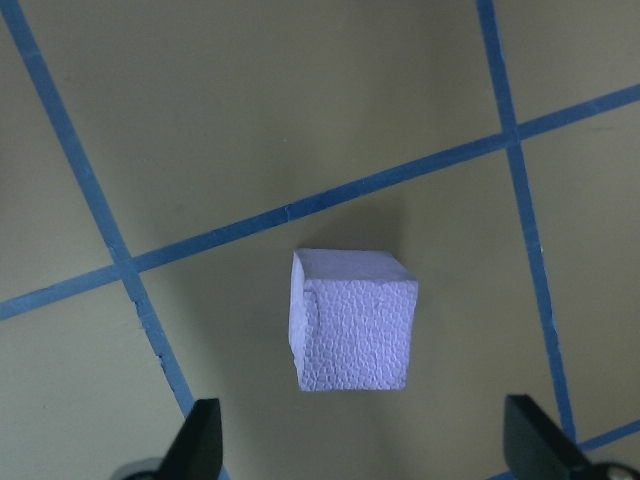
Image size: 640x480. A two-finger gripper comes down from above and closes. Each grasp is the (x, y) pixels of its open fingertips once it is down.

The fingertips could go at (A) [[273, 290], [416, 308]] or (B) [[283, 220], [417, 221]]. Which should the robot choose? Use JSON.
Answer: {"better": "A", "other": "misses"}

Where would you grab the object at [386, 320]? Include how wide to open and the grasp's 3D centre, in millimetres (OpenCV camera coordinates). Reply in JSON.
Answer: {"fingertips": [[263, 304], [424, 315]], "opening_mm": 90, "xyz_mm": [11, 40, 252]}

